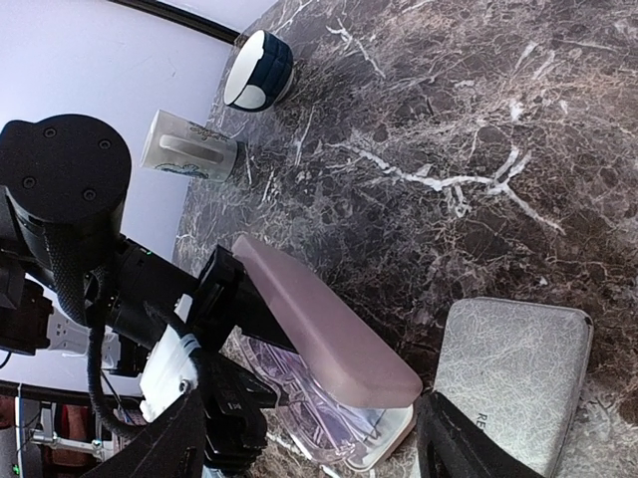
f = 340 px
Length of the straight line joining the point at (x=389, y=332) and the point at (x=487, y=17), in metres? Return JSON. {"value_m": 0.234}
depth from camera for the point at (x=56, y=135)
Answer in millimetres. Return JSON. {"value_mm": 114}
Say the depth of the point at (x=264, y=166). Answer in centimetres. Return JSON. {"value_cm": 42.6}
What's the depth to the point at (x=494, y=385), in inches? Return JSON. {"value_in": 4.7}
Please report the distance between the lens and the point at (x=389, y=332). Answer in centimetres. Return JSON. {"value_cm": 21.7}
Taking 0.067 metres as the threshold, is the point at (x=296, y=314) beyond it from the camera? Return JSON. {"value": true}
